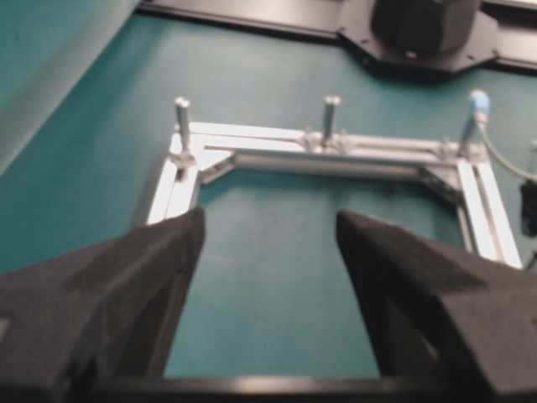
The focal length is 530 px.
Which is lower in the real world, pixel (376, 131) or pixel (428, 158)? pixel (376, 131)
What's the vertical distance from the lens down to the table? 36.7 cm
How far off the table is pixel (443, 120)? 0.0 cm
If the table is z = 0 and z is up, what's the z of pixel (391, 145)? 2.8 cm
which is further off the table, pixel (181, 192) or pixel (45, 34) pixel (45, 34)
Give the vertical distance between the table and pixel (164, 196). 2.5 cm
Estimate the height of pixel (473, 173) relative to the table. 1.9 cm
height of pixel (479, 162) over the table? 2.6 cm
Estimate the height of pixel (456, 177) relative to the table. 2.1 cm
